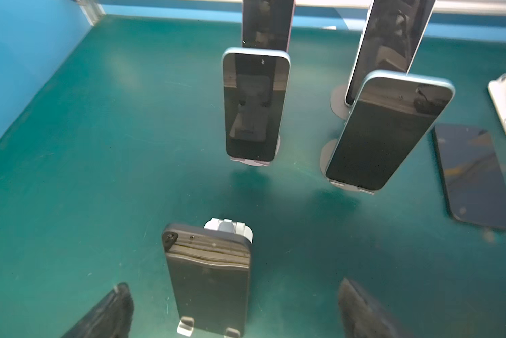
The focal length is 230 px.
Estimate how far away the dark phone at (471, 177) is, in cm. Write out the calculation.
Real size ≈ 14.7 cm
Edge pixels: (455, 124), (486, 227)
Size in pixels = √((486 − 455)² + (227 − 124)²) = 108 px
Depth = focal length × real size / size in pixels = 230 × 14.7 / 108 = 31.3 cm
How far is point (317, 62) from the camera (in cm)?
45.1
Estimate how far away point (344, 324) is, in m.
0.09
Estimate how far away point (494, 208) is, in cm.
29.0
